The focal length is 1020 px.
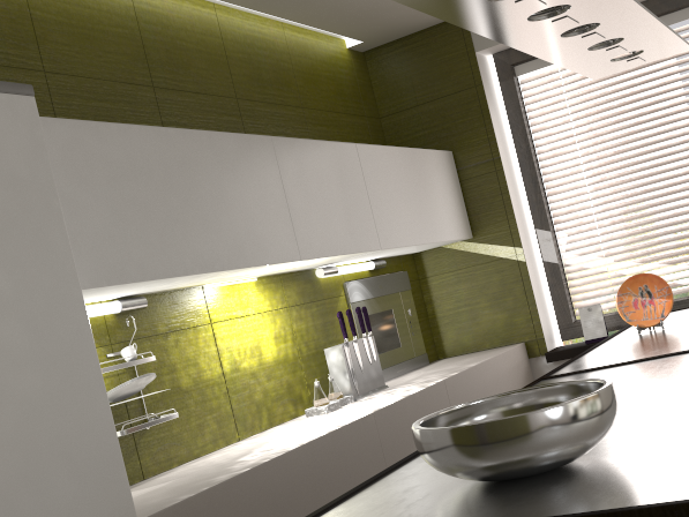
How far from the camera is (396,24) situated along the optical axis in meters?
4.81

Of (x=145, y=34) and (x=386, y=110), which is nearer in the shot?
(x=145, y=34)

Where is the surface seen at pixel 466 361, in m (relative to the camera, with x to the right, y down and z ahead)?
(0.55, 0.46, 4.54)

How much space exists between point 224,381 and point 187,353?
206 millimetres

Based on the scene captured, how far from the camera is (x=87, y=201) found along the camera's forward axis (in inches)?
101

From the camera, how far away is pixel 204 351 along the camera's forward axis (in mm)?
3413

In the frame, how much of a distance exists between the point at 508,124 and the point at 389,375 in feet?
4.79

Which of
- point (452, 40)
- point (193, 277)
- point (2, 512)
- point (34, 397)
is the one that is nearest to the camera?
point (2, 512)

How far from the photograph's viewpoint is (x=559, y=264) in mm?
4954

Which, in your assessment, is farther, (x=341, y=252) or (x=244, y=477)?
(x=341, y=252)

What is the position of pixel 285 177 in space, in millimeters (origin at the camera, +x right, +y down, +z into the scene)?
(-199, -274, 3488)

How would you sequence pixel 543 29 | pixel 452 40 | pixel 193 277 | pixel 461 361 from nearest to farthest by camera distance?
pixel 543 29
pixel 193 277
pixel 461 361
pixel 452 40

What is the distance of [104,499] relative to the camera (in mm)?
2180

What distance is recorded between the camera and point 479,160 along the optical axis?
4.94m

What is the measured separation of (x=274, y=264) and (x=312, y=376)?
2.66 ft

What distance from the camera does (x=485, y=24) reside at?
2346mm

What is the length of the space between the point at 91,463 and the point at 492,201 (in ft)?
10.2

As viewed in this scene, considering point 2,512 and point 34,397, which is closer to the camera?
point 2,512

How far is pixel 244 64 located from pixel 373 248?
90 cm

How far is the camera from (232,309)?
11.9ft

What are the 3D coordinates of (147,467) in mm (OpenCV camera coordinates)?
(-588, 624, 3022)

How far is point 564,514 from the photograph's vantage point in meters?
1.22

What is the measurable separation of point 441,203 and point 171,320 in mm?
1781
